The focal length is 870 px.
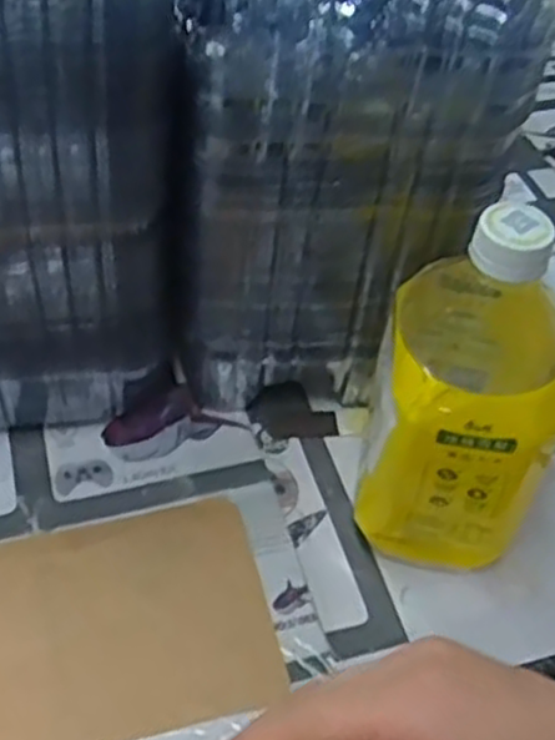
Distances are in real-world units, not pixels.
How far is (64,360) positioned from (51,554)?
0.10 meters

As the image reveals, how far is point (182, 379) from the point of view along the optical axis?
0.54 metres

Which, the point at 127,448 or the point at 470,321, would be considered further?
the point at 127,448

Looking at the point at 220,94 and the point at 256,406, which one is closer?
the point at 220,94

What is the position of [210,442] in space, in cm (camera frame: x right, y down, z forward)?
(-3.9, 4.2, 51.1)

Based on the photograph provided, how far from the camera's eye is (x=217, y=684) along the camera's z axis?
425 millimetres

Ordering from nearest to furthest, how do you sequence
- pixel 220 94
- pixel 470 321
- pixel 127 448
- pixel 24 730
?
1. pixel 220 94
2. pixel 24 730
3. pixel 470 321
4. pixel 127 448

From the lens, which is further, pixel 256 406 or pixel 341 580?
pixel 256 406

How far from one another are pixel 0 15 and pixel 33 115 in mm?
44

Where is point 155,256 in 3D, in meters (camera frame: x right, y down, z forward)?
(-0.060, -0.055, 0.420)

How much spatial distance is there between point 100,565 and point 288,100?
0.25m

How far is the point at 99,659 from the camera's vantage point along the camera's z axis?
1.396 feet

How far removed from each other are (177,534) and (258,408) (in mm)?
98

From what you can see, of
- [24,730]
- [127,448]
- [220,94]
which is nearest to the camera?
[220,94]

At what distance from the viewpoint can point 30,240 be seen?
1.250 feet

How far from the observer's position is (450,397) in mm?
369

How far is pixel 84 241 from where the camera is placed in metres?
0.39

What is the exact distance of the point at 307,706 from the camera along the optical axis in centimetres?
29.4

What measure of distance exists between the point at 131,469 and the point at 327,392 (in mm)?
128

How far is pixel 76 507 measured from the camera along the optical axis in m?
0.48

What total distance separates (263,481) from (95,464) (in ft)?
0.31

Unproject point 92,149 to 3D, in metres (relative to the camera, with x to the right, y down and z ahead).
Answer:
(-0.076, -0.091, 0.349)

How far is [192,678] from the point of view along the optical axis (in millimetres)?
425
